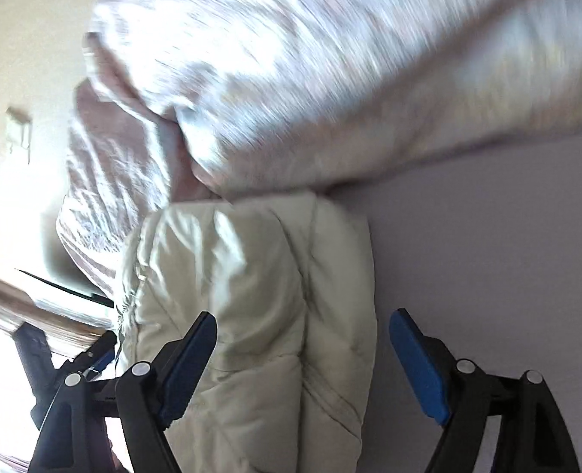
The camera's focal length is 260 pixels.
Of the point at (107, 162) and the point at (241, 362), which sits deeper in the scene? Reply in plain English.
Farther: the point at (107, 162)
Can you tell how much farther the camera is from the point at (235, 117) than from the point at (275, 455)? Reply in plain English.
Close to 90 millimetres.
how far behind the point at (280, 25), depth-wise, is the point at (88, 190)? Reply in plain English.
About 183 millimetres.
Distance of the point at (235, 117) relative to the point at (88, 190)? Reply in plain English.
Approximately 287 millimetres.
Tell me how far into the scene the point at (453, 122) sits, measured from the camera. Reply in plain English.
147 millimetres or so.
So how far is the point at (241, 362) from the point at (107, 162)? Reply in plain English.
Close to 306 millimetres.
